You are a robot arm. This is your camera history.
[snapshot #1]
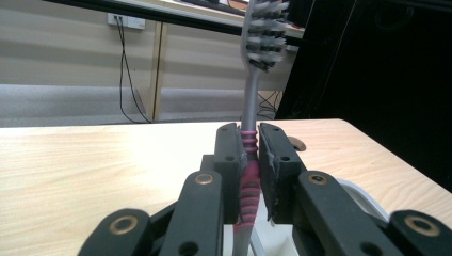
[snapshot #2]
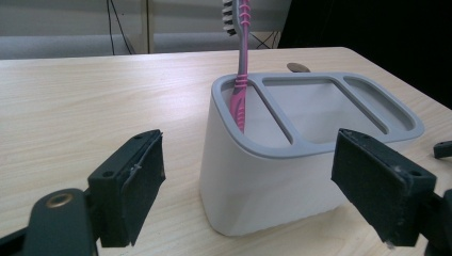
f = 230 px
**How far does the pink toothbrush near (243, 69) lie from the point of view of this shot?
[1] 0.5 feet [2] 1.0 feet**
1

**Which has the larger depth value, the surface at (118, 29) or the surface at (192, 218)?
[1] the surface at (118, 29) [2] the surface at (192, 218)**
1

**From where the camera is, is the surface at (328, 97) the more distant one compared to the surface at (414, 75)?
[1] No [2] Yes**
1

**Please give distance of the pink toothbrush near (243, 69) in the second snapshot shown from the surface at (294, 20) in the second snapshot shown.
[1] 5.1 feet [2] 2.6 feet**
1

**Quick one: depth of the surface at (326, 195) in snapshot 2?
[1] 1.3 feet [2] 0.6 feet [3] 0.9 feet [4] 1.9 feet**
2

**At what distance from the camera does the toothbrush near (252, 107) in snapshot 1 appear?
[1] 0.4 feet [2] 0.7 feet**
1

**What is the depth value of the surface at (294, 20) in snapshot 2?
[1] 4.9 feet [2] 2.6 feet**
1

